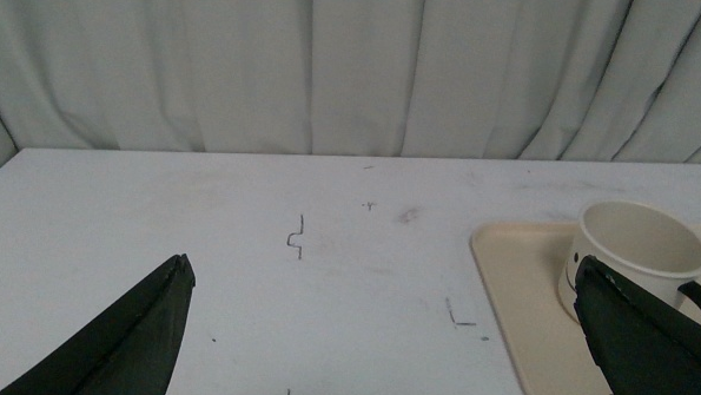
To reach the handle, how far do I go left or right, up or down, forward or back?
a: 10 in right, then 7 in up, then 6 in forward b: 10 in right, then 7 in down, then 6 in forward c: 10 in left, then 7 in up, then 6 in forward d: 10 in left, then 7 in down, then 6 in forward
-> b: 10 in right, then 7 in down, then 6 in forward
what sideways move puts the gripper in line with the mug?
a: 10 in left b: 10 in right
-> b: 10 in right
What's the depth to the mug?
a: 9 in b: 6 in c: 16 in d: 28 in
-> c: 16 in
